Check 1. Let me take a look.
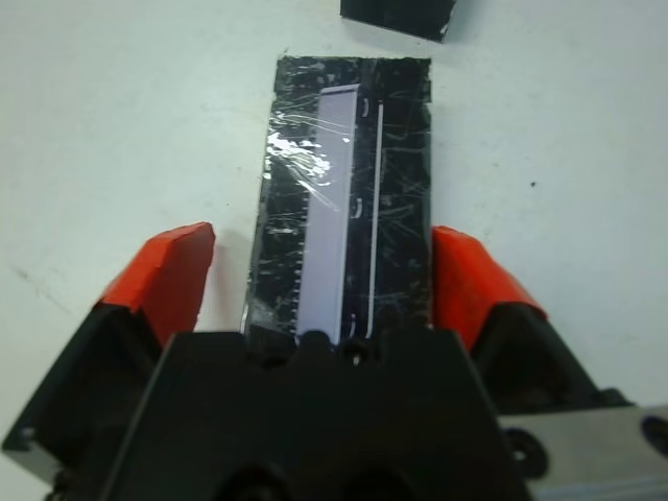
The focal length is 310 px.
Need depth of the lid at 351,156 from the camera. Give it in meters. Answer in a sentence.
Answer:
The distance from the camera to the lid at 351,156 is 0.105 m.
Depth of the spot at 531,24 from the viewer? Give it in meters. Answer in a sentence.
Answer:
From the viewpoint of this photo, the spot at 531,24 is 0.140 m away.
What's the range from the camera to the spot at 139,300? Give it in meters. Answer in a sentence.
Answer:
The spot at 139,300 appears at a camera distance of 0.076 m.
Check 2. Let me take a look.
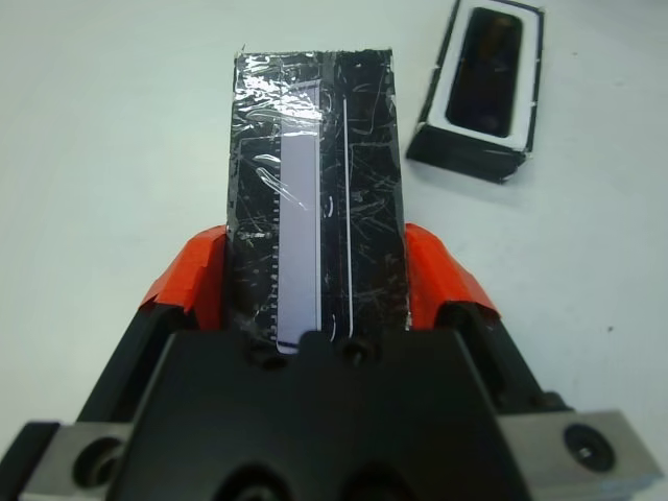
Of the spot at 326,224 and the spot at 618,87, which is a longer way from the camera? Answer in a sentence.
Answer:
Of the spot at 326,224 and the spot at 618,87, the more distant from the viewpoint is the spot at 618,87.
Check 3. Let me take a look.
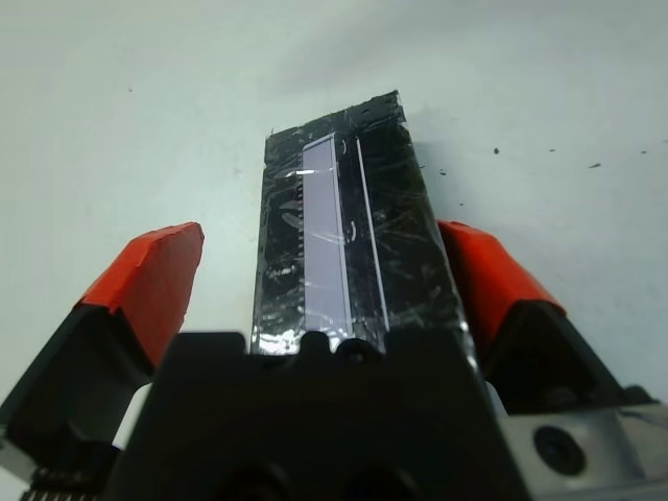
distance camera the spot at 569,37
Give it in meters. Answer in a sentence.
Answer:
In camera coordinates, the spot at 569,37 has a depth of 0.118 m.
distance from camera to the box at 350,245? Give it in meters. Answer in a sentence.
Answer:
The camera is separated from the box at 350,245 by 0.093 m.
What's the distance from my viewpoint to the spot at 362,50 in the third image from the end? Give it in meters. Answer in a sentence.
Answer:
The depth at the spot at 362,50 in the third image from the end is 0.142 m.
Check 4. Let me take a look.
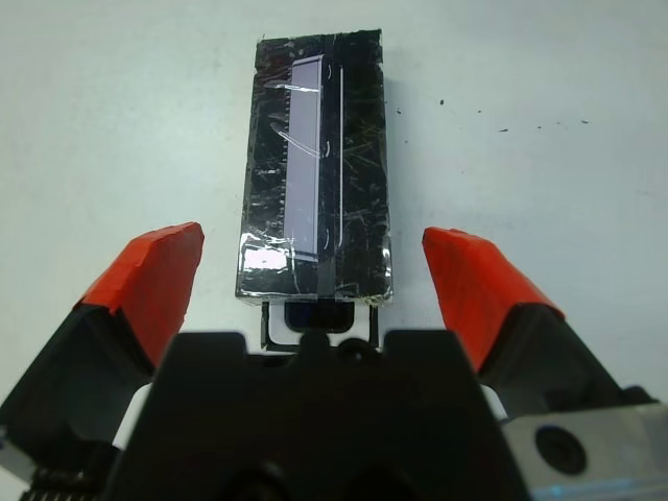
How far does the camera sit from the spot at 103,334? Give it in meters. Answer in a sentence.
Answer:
The spot at 103,334 appears at a camera distance of 0.074 m.
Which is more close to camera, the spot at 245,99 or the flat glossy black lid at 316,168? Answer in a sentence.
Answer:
The spot at 245,99 and the flat glossy black lid at 316,168 differ in depth, and the closer of them is the flat glossy black lid at 316,168.
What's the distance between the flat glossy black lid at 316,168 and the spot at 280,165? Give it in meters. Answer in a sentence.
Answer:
The Euclidean distance from the flat glossy black lid at 316,168 to the spot at 280,165 measures 0.015 m.
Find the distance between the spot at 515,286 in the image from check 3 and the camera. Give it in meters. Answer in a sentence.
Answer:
The camera's distance to the spot at 515,286 in the image from check 3 comes out to 0.076 m.
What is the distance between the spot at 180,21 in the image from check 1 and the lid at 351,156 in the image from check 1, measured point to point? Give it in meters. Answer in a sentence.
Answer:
The Euclidean distance from the spot at 180,21 in the image from check 1 to the lid at 351,156 in the image from check 1 measures 0.121 m.
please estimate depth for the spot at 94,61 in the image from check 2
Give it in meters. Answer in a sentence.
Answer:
The spot at 94,61 in the image from check 2 appears at a camera distance of 0.191 m.
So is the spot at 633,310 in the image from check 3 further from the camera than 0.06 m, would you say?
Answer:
Yes.
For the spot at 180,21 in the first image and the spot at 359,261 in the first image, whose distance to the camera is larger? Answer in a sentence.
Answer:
Of the two, the spot at 180,21 in the first image and the spot at 359,261 in the first image, the farther is the spot at 180,21 in the first image.
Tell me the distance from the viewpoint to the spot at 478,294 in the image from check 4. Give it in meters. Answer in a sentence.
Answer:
The distance from the camera to the spot at 478,294 in the image from check 4 is 0.086 m.
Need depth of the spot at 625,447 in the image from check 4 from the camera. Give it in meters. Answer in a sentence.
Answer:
The image puts the spot at 625,447 in the image from check 4 at a depth of 0.045 m.
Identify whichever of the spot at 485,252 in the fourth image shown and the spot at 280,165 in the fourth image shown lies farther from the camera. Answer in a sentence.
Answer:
Of the pair the spot at 485,252 in the fourth image shown and the spot at 280,165 in the fourth image shown, the one farther out is the spot at 280,165 in the fourth image shown.
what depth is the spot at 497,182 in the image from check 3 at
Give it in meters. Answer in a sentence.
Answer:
The distance from the camera to the spot at 497,182 in the image from check 3 is 0.114 m.
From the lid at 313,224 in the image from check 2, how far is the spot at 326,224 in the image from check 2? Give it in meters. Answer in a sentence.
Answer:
The actual distance between the lid at 313,224 in the image from check 2 and the spot at 326,224 in the image from check 2 is close to 0.004 m.
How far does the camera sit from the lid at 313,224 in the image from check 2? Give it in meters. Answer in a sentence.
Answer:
Judging by eye, the lid at 313,224 in the image from check 2 is 0.108 m from the camera.
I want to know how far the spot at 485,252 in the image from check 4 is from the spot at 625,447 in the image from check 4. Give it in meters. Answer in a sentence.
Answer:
A straight line from the spot at 485,252 in the image from check 4 to the spot at 625,447 in the image from check 4 would be 0.055 m long.
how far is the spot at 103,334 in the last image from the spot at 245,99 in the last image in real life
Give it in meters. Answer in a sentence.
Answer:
The direct distance between the spot at 245,99 in the last image and the spot at 103,334 in the last image works out to 0.138 m.
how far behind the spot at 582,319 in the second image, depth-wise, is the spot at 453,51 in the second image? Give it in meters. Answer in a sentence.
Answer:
With the spot at 582,319 in the second image set to zero depth, the spot at 453,51 in the second image sits at 0.027 m.
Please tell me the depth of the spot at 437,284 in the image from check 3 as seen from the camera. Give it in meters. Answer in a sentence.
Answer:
Along the camera's viewing axis, the spot at 437,284 in the image from check 3 is 0.080 m out.
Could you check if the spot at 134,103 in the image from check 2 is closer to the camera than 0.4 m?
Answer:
Yes.
